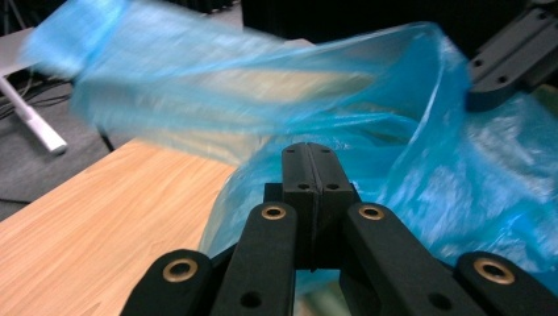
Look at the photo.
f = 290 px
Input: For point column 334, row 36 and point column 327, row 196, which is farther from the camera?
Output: Point column 334, row 36
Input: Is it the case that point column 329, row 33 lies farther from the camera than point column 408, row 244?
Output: Yes
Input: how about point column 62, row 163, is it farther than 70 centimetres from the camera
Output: Yes
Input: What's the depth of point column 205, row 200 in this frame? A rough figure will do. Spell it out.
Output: Thirty-eight centimetres
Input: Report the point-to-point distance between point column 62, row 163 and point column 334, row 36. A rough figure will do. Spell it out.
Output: One hundred thirty-seven centimetres
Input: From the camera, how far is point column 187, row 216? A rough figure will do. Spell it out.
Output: Thirty-six centimetres
